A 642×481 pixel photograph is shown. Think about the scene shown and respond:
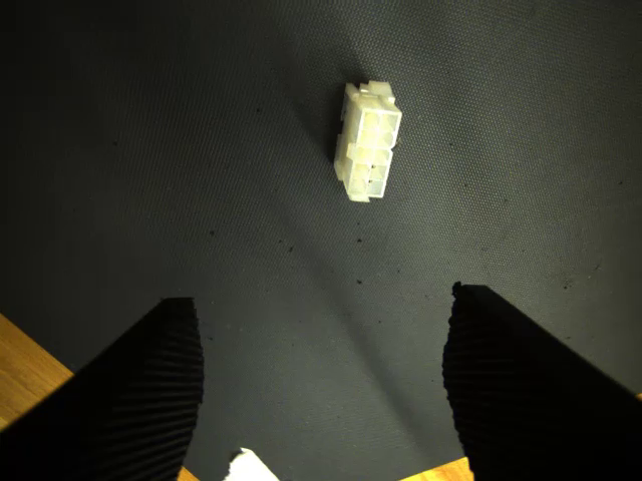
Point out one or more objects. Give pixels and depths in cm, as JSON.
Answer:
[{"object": "white terminal", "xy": [368, 140], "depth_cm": 16.3}]

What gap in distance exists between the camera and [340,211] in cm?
19.2

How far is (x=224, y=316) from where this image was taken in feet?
0.686

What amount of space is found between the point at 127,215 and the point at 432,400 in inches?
5.35

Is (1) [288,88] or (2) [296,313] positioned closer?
(1) [288,88]

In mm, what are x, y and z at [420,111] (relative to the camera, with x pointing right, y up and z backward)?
(29, 37, -177)

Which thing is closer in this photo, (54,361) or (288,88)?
(288,88)

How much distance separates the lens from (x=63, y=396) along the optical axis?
85 millimetres

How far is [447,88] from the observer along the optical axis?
0.572 ft

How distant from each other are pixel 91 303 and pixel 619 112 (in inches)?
6.90

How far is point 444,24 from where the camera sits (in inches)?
6.51

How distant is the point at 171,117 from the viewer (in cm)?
17.1

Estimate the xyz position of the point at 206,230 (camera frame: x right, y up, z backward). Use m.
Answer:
(-0.036, 0.003, -0.191)

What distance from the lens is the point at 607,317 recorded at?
227 millimetres

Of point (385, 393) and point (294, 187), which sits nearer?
point (294, 187)

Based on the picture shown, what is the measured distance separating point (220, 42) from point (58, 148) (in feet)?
0.181

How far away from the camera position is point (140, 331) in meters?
0.104
